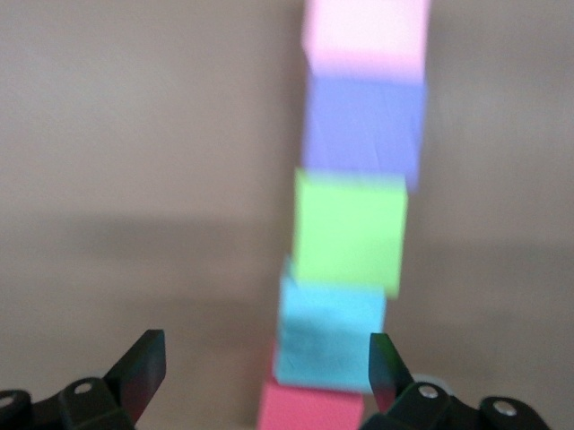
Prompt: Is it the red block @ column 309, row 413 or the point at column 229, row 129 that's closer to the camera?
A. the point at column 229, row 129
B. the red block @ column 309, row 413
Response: B. the red block @ column 309, row 413

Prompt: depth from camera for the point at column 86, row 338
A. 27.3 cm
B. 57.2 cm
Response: A. 27.3 cm

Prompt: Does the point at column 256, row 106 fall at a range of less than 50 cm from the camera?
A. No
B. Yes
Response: B. Yes

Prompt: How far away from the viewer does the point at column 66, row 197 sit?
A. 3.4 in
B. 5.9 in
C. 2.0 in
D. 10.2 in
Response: D. 10.2 in

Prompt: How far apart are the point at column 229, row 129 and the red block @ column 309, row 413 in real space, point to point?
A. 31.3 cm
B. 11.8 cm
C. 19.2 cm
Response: C. 19.2 cm

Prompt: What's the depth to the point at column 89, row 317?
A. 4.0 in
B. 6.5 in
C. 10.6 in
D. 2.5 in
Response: C. 10.6 in

